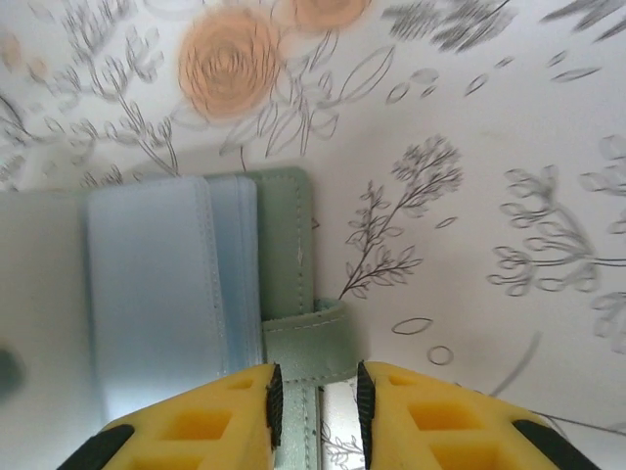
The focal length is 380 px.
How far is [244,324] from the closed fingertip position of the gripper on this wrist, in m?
0.031

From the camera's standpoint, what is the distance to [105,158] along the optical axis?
0.480 feet

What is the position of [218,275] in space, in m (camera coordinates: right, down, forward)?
(-0.028, 0.012, 0.109)

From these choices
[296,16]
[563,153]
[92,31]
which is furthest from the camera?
[92,31]

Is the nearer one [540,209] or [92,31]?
[540,209]

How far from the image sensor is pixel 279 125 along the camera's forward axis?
12.4 cm

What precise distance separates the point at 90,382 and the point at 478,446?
12.1 centimetres

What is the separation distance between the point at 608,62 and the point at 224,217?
0.362ft

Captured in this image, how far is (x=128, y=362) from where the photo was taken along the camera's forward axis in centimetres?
11.9

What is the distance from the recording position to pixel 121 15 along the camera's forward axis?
143 millimetres

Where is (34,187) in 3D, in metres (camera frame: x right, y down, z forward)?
(-0.118, -0.020, 0.158)

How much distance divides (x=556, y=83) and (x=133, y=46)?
14.1 centimetres

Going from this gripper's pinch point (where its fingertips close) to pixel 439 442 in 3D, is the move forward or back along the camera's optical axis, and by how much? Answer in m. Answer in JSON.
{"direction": "back", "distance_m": 0.035}

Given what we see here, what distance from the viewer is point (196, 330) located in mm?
108

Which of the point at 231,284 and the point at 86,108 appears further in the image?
the point at 86,108

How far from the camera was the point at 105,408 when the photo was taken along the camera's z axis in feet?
0.415

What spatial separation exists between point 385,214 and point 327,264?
0.024 metres

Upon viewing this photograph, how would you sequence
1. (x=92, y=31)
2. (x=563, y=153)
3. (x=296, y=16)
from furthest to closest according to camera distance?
(x=92, y=31)
(x=296, y=16)
(x=563, y=153)

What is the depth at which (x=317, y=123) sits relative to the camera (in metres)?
0.120

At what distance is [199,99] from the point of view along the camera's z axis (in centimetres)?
13.3

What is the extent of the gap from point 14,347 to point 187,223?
0.063m

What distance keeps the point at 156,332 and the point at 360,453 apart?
0.238 ft

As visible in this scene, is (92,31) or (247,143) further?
(92,31)

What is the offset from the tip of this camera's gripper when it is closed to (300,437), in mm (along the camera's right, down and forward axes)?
(-6, 30, 30)

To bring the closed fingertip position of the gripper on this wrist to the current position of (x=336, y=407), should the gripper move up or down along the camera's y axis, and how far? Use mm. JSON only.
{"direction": "down", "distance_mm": 18}

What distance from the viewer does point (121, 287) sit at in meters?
0.118

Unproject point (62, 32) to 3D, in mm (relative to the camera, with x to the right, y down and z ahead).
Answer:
(-102, -81, 152)
